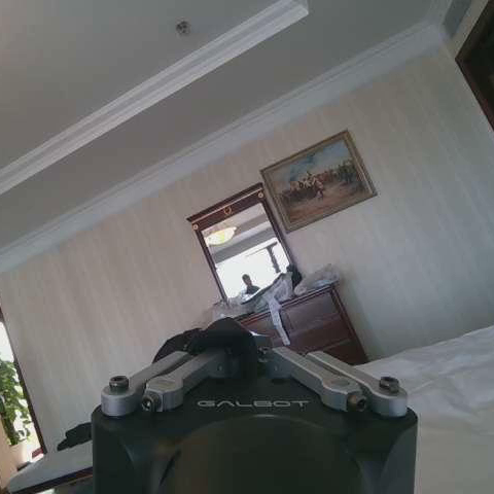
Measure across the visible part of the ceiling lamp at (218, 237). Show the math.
Real span: about 27.8 cm
Edge pixels: (206, 242), (235, 231)
Span in the image = sqrt((235 - 206)^2 + (242 - 231)^2) = 31 px
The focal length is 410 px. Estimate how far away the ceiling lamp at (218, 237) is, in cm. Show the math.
Depth = focal length * real span / span in the image = 410 * 27.8 / 31 = 367.7 cm
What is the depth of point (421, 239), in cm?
317.0
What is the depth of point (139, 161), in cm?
355.7
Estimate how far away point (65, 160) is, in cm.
305.1
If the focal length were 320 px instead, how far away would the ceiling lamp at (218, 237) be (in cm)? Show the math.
Depth = focal length * real span / span in the image = 320 * 27.8 / 31 = 287.0 cm
